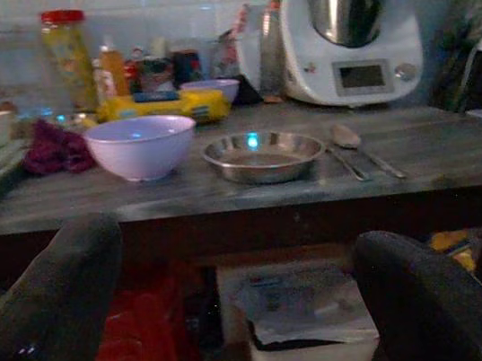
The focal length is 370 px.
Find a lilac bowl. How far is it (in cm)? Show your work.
Position in the image: (139, 145)
Opposite edges: (92, 155), (191, 142)
Span in the image = √((191 - 92)² + (155 - 142)²) = 100 px
Actual span ≈ 12.1 cm
Depth = focal length × actual span / span in the image = 370 × 12.1 / 100 = 44.8 cm
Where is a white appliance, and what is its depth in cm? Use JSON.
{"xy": [351, 49], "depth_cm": 78.2}
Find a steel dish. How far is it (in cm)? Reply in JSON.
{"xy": [262, 155], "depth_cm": 51.0}
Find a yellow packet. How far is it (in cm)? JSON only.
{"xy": [164, 104], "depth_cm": 69.1}
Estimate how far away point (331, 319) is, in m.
0.852
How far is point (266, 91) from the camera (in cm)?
97.2
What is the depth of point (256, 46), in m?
0.915
